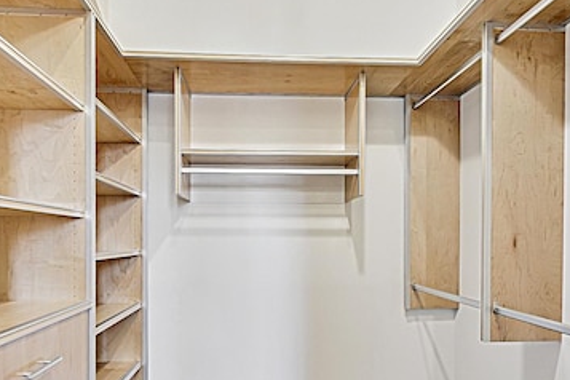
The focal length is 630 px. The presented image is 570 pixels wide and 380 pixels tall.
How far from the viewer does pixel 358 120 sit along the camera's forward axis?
2900 mm

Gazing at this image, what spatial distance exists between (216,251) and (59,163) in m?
1.23

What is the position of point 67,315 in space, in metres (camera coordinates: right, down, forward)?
(-0.65, 0.37, 1.83)

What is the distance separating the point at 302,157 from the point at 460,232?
2.96 feet

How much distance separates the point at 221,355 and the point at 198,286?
367 millimetres

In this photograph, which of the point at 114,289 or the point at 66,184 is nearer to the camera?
the point at 66,184

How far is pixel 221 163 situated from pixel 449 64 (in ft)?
3.86

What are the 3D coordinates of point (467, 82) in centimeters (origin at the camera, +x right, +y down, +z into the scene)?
(83, -49, 295)

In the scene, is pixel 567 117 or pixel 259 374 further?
pixel 259 374

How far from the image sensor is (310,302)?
10.4 feet

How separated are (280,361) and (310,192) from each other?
0.88 m

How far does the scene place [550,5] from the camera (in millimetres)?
2005

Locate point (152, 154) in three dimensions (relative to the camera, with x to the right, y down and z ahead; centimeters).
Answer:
(-66, -17, 312)

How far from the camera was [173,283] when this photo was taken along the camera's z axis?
3.10 metres

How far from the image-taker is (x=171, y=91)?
3.14 m

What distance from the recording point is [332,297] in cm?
319

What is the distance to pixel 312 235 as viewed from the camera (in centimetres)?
320

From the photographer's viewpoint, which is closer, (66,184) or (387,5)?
(66,184)

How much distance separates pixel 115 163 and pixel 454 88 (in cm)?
167

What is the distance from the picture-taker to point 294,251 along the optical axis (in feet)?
10.4

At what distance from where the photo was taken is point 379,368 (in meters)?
3.19
